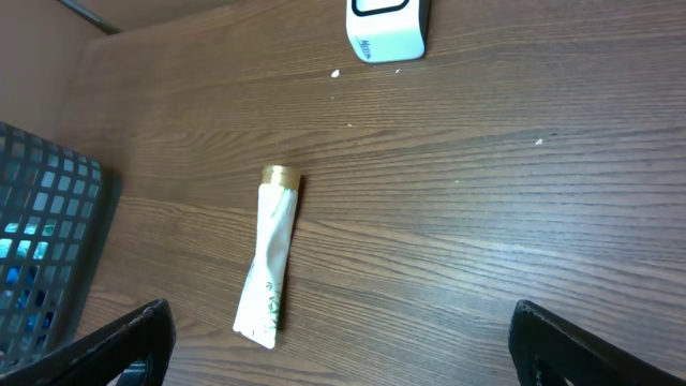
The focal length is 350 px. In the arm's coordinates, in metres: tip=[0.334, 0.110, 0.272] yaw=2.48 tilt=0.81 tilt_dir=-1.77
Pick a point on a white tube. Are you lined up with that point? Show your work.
White tube: pixel (255, 322)
Spot straight below the gripper: (462, 298)
Offset right in the picture ≈ -0.229 m
Offset up in the picture ≈ -0.030 m
Picture right, in the arm's axes = (cos(yaw), sin(yaw)) = (cos(2.48), sin(2.48)) = (-0.789, 0.614)
Picture up, in the arm's axes = (-sin(yaw), cos(yaw)) = (-0.614, -0.789)
Move = offset right * picture right + offset up * picture up = -0.229 * (-0.789, 0.614) + (-0.030) * (-0.614, -0.789) = (0.199, -0.117) m
Target = tip + move = (0.334, 0.110) + (0.199, -0.117) = (0.533, -0.007) m
Distance to move = sqrt(0.199^2 + (-0.117)^2) = 0.231 m
Lined up (within 0.02 m)? 0.231 >= 0.02, so no
